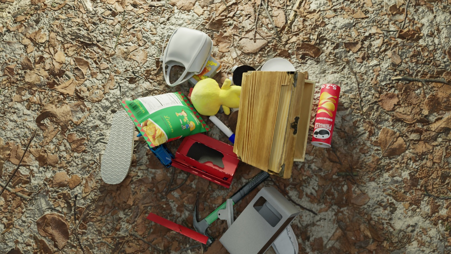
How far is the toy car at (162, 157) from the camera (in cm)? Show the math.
Edges: (153, 147), (169, 167)
Real span across the view: about 9.1 cm
Span in the image = sqrt((169 - 153)^2 + (167 - 147)^2) = 26 px
Focal length: about 320 px
Distance from the camera = focal length * real span / span in the image = 320 * 9.1 / 26 = 112.0 cm
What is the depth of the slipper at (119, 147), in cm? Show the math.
Edges: (125, 110), (111, 184)
Real span across the view: about 26.8 cm
Span in the image = sqrt((125 - 111)^2 + (184 - 110)^2) = 75 px
Distance from the camera = focal length * real span / span in the image = 320 * 26.8 / 75 = 114.3 cm
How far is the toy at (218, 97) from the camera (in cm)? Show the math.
Edges: (189, 96), (240, 96)
Real span across the view: about 17.9 cm
Span in the image = 240 - 189 = 51 px
Distance from the camera = focal length * real span / span in the image = 320 * 17.9 / 51 = 112.3 cm
